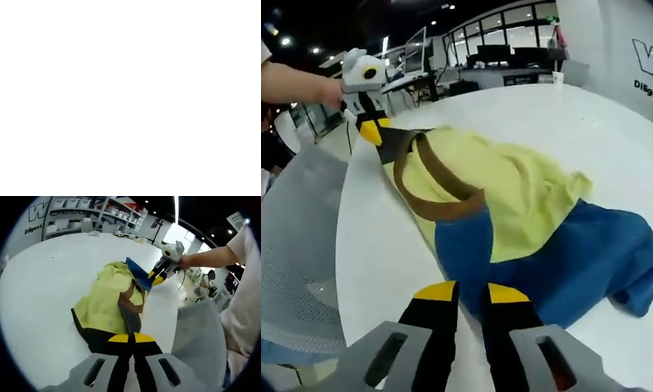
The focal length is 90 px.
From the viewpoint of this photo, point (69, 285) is 20.6 centimeters away.
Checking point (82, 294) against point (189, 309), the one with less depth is point (82, 294).
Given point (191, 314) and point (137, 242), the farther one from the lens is point (137, 242).
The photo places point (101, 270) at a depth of 31.0 centimeters.
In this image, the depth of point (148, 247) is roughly 114.8 centimeters.
